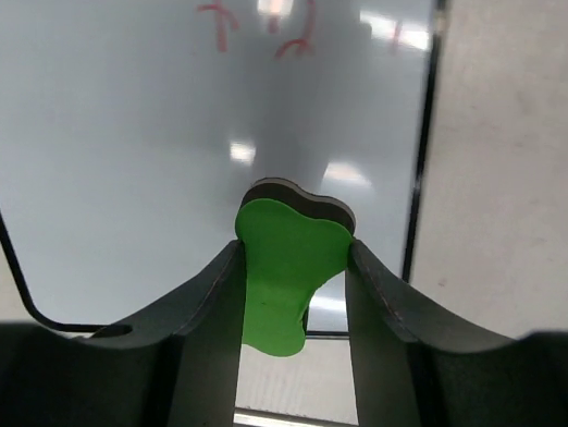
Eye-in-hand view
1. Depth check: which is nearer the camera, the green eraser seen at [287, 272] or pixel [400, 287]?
Pixel [400, 287].
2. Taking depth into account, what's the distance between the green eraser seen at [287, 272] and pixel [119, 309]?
About 5.1 inches.
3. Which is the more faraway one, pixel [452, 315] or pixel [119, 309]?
Pixel [119, 309].
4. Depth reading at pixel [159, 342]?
About 2.5 inches.
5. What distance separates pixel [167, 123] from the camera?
About 7.3 inches.
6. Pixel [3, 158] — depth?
About 7.9 inches.
